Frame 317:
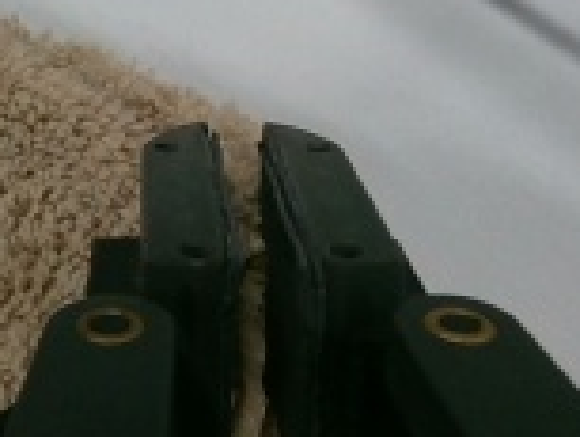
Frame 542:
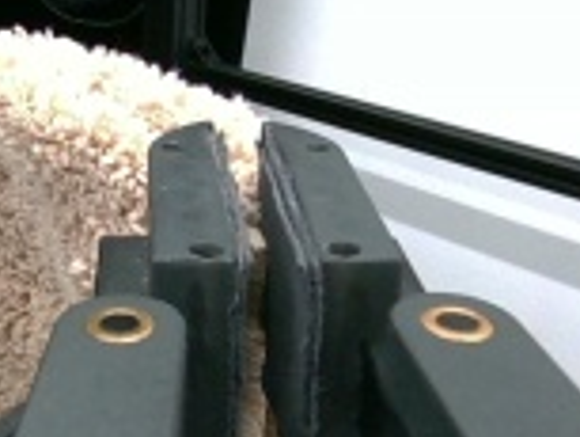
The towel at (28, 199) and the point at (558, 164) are 94.3 centimeters apart.
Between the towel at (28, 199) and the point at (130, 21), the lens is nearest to the towel at (28, 199).
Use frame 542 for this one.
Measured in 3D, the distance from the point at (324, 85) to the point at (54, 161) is 142.1 centimeters.
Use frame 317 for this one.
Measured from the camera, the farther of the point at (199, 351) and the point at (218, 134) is the point at (218, 134).
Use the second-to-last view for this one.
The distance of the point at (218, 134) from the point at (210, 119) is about 0.7 centimeters.
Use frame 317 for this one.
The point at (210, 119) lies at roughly 11.4 centimeters from the camera.
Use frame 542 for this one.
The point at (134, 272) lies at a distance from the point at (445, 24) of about 133.6 centimeters.
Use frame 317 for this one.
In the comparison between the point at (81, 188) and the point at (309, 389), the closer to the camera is the point at (309, 389).
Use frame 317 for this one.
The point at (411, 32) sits 14.1 centimeters from the camera.
